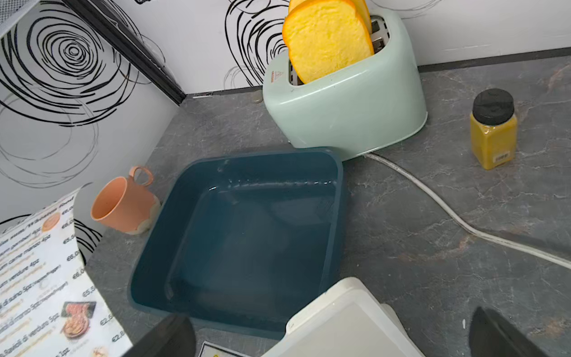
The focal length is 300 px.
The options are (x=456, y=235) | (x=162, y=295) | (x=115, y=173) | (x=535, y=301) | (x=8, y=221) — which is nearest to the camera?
(x=535, y=301)

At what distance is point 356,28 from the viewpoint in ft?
1.199

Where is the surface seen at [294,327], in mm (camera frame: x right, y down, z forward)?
(8, 94, 217)

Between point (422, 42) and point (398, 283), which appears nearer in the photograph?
point (398, 283)

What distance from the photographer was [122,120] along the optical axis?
2.839 ft

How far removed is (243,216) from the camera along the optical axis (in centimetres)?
57.7

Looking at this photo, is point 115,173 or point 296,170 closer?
point 296,170

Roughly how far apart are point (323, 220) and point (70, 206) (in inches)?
12.72

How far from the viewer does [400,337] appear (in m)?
0.239

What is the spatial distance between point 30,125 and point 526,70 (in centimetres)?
96.7

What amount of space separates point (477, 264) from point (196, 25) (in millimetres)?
730

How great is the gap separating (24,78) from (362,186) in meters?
0.738

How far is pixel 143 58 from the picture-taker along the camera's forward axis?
34.50 inches

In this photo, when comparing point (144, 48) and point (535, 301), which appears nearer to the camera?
point (535, 301)

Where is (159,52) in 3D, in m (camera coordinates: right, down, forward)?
(-0.337, -0.325, 0.870)

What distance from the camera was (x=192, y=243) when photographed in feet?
2.000

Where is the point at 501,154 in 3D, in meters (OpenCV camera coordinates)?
(0.281, -0.029, 0.356)

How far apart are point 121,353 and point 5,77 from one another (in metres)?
0.723

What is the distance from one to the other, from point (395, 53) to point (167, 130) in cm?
68.9

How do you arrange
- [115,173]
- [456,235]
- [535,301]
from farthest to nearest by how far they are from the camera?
[115,173]
[456,235]
[535,301]

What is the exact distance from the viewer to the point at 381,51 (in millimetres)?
363

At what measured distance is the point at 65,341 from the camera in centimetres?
21.7

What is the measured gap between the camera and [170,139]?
84.9cm
